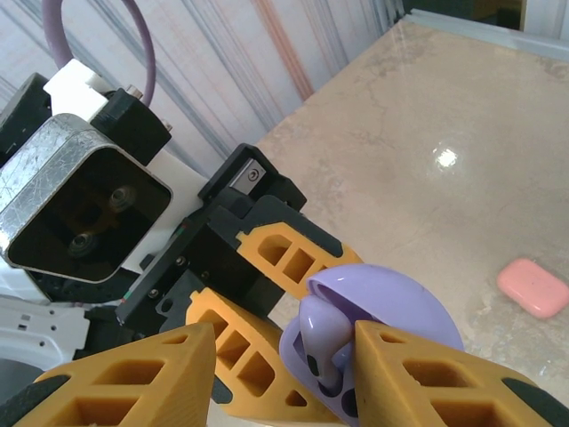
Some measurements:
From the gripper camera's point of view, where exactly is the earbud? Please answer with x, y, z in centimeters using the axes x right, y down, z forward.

(1.1, 3.0, 8.7)

